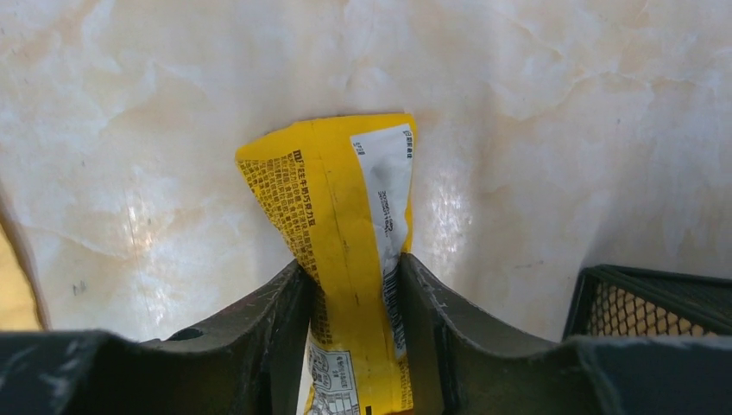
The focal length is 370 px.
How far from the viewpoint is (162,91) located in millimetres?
137

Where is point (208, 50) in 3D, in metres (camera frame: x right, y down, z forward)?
(-0.058, -0.058, 0.135)

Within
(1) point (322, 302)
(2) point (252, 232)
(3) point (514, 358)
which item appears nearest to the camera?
(3) point (514, 358)

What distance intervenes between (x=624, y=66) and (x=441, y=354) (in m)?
0.145

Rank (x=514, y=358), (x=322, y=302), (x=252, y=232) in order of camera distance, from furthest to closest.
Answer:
1. (x=252, y=232)
2. (x=322, y=302)
3. (x=514, y=358)

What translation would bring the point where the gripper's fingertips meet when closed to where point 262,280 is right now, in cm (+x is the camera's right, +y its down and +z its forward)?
(-3.9, 0.8, 0.4)

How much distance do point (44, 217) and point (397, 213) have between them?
0.136 meters

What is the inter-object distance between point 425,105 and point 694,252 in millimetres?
138

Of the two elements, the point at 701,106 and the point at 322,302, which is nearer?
the point at 322,302

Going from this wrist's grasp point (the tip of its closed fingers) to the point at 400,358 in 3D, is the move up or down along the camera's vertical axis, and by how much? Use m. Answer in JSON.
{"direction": "down", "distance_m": 0.033}

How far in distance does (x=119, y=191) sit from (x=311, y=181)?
0.254ft

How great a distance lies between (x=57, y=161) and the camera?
0.139m

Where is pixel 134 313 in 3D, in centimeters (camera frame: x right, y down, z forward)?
(-9.5, 4.2, 15.2)

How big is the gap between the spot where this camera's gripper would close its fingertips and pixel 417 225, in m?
0.029

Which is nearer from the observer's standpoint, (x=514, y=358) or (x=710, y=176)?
(x=514, y=358)

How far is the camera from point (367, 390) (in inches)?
5.32

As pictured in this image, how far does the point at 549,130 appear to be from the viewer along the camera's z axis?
0.491 ft

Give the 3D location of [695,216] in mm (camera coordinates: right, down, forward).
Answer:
(144, 3, 161)

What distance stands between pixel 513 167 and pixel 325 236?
0.268 ft

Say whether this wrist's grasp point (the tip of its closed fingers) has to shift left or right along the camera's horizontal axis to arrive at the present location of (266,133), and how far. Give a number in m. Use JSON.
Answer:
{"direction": "left", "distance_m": 0.034}

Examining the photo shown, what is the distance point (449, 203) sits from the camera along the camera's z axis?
0.500 feet

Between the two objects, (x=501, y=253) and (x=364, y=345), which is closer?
(x=364, y=345)

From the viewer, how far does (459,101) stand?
14.5 cm

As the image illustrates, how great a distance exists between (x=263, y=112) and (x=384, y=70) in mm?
48

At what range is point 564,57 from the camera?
14.5 centimetres

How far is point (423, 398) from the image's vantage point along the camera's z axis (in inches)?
3.44

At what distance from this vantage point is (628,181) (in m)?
0.156
